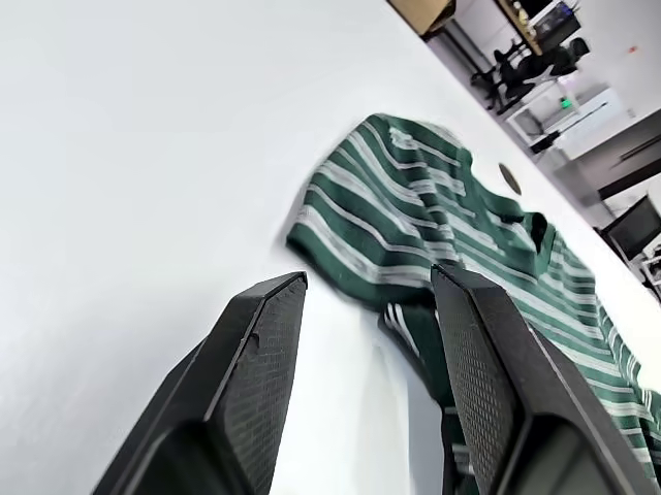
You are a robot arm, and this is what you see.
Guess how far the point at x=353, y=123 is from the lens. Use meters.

About 0.256 meters.

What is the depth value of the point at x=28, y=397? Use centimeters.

About 8.0 centimeters.

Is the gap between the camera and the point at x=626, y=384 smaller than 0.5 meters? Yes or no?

Yes.

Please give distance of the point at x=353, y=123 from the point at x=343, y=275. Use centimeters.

About 15.1 centimeters.

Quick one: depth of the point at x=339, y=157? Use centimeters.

About 21.0 centimeters.

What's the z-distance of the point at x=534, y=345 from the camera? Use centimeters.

About 6.0 centimeters.

